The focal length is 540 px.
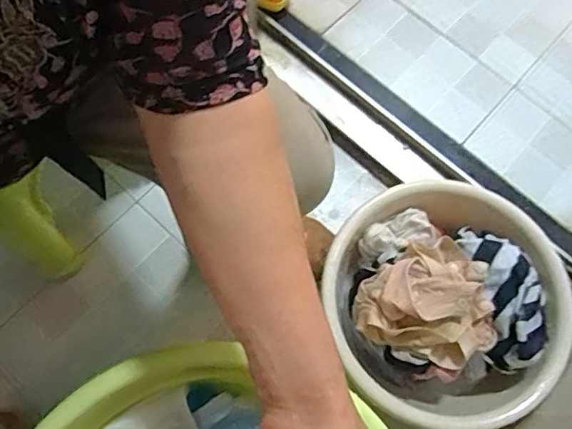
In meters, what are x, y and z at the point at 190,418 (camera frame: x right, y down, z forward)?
(-0.089, 0.190, 0.500)

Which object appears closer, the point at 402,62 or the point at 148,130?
the point at 148,130

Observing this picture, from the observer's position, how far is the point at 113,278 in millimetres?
805

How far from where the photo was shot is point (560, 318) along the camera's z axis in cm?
67.6

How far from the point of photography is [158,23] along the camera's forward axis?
284 mm

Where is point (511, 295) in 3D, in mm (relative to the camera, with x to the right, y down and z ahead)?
(278, 100, 666)

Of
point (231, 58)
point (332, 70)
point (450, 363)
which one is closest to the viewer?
point (231, 58)

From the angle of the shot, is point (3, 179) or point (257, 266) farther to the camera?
point (3, 179)

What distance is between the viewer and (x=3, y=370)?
0.752 m

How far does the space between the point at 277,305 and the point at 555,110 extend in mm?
745

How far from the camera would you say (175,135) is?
1.091 feet

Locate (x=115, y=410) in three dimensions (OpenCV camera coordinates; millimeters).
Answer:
(-150, 173, 475)

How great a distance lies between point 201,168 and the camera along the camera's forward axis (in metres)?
0.332

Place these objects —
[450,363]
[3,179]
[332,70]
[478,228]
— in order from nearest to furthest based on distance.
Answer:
[3,179], [450,363], [478,228], [332,70]

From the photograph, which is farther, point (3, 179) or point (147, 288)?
point (147, 288)

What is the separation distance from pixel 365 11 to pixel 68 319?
2.306ft

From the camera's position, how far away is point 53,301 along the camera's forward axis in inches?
31.33

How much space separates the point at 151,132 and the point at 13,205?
380 mm

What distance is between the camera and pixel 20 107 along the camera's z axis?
12.47 inches

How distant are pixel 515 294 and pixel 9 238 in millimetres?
636

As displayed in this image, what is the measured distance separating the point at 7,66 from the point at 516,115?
0.798m

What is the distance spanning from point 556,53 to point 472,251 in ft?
1.434

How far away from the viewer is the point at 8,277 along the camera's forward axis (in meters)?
0.803
